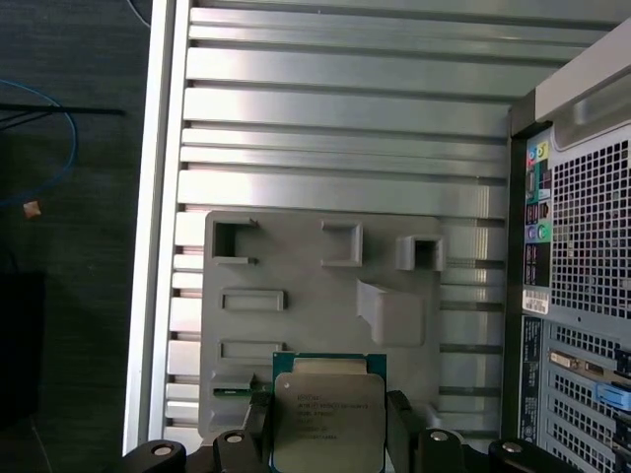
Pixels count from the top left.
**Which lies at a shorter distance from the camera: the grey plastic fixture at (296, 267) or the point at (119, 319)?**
the grey plastic fixture at (296, 267)

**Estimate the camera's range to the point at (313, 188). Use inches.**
14.4in

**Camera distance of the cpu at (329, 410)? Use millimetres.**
144mm

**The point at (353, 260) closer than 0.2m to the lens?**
no

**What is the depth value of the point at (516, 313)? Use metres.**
0.347m

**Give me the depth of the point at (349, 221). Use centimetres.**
32.3cm

